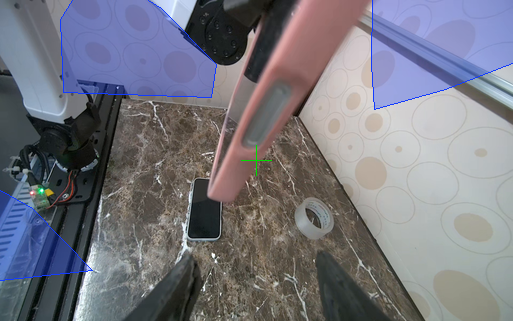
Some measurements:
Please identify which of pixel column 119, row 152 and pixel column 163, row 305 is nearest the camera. pixel column 163, row 305
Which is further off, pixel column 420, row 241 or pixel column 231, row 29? pixel column 420, row 241
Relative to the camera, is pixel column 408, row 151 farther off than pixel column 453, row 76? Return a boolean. True
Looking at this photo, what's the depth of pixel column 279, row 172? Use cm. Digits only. 60.5
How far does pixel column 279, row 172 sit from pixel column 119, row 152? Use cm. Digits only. 45.8
